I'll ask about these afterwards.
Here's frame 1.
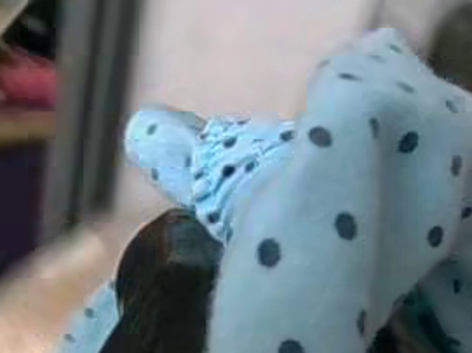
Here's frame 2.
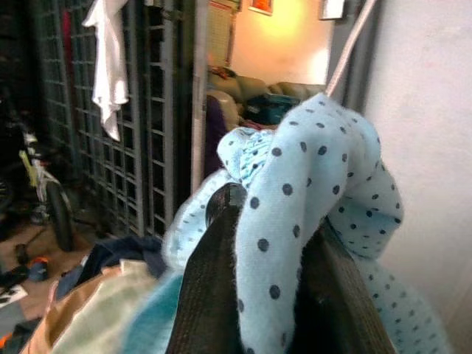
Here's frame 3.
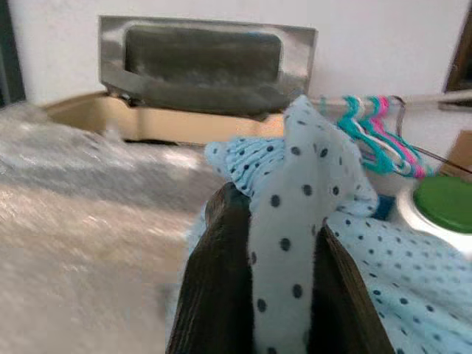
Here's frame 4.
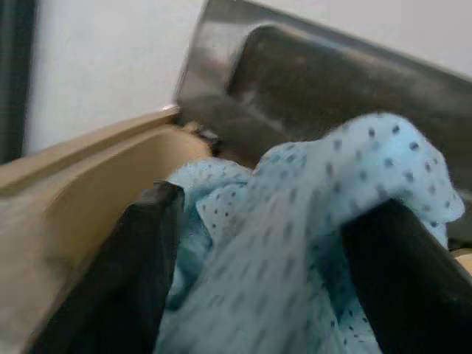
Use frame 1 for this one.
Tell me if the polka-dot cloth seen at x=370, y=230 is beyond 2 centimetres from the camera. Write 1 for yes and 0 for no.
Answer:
1
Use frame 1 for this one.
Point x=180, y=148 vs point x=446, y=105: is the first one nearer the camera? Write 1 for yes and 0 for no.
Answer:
0
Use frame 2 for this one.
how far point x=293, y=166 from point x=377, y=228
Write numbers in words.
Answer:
Five centimetres
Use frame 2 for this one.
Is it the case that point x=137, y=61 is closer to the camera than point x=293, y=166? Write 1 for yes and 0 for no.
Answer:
0
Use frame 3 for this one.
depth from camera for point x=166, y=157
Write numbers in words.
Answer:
Twenty-eight centimetres
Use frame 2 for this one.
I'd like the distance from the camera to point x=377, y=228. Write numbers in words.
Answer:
Nine centimetres
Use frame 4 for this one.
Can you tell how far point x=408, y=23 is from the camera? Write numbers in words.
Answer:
Forty centimetres
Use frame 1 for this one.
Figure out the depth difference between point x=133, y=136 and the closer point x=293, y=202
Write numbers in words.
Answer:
Four centimetres
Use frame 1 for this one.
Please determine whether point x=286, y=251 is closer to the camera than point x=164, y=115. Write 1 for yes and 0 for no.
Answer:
1
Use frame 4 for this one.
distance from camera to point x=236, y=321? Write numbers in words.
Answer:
Six centimetres
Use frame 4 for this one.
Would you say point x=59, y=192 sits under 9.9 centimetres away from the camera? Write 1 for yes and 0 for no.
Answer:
0
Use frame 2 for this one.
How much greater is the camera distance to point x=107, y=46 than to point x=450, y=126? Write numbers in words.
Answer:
Fifty-eight centimetres
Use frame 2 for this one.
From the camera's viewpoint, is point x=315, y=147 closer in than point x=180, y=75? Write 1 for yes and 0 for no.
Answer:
1
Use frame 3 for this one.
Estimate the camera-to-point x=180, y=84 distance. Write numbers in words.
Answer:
Fifty-seven centimetres
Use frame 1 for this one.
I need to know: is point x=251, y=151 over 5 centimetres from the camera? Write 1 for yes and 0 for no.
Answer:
1
